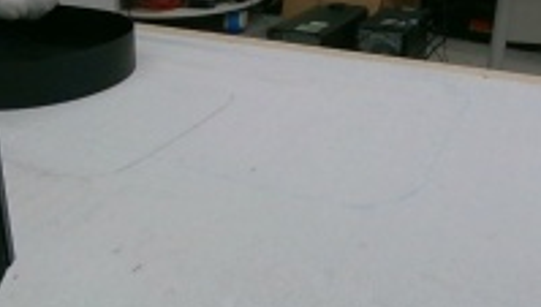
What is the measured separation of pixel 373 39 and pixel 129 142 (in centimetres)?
150.8

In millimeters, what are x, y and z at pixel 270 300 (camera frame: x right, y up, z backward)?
(0, -50, -203)

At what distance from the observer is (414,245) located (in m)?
0.232

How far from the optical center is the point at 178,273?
0.216 meters

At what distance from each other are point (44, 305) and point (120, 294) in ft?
0.085

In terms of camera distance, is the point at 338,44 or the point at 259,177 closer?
the point at 259,177

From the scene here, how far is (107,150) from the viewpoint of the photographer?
1.005 feet

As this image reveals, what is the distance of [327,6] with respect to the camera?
74.48 inches

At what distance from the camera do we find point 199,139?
31.8cm

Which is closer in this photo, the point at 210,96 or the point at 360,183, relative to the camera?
the point at 360,183

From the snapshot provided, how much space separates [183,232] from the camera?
0.238 metres

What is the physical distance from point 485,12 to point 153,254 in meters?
2.757

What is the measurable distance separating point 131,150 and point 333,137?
0.351 feet

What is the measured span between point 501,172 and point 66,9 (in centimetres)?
37.1

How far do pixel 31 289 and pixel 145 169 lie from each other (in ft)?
0.308

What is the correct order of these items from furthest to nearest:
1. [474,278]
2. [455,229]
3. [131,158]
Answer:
[131,158] > [455,229] > [474,278]

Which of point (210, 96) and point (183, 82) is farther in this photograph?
point (183, 82)

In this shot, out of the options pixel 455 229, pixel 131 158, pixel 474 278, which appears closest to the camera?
pixel 474 278

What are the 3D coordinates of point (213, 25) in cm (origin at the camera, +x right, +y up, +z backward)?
(-28.9, 64.1, -292.2)

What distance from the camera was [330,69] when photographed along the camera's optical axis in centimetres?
42.3

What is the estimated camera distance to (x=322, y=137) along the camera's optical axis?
0.320 meters

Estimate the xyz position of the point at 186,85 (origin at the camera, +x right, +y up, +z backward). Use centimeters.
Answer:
(-5.7, 4.6, -39.5)

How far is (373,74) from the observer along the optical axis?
41.3 cm
